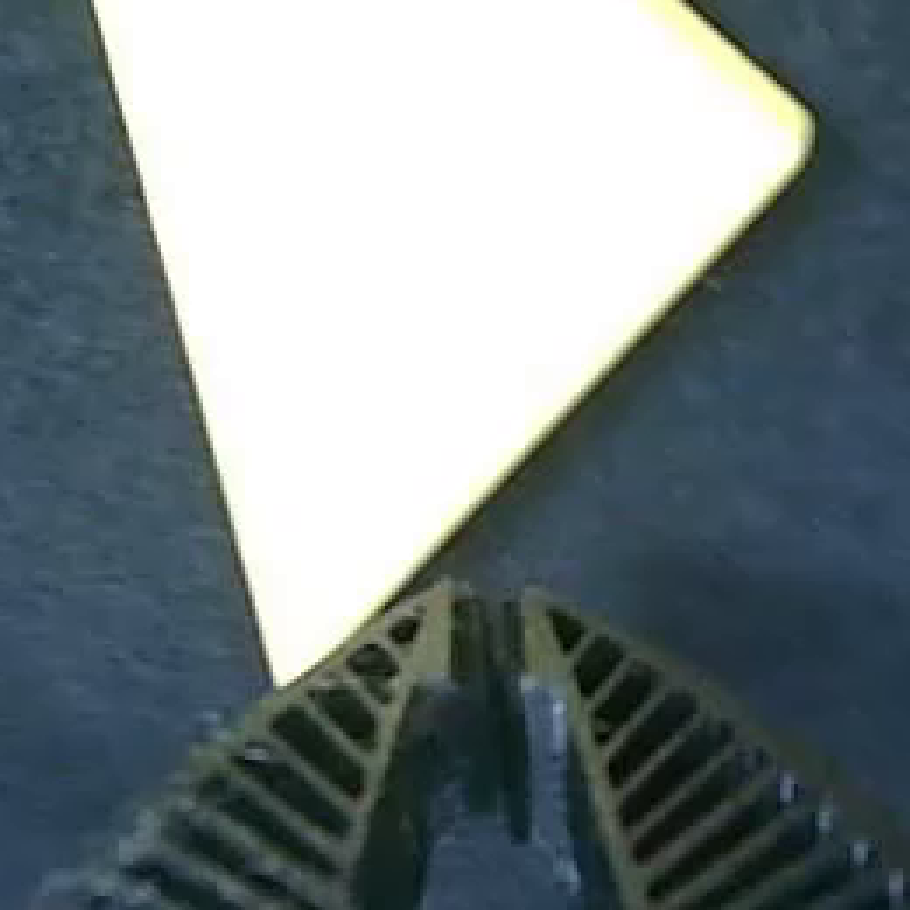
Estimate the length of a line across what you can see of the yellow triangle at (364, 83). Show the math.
Real span ≈ 4.5 cm
Edge pixels: (134, 145), (675, 0)
Apparent span = √((675 − 134)² + (145 − 0)²) = 560 px
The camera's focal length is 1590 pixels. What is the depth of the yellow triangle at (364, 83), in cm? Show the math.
Depth = focal length × real span ÷ apparent span = 1590 × 4.5 ÷ 560 = 12.8 cm
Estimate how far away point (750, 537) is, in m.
0.134
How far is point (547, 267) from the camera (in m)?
0.125
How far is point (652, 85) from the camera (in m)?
0.117
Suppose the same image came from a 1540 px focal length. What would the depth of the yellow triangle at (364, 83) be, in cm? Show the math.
Depth = focal length × real span ÷ apparent span = 1540 × 4.5 ÷ 560 = 12.4 cm
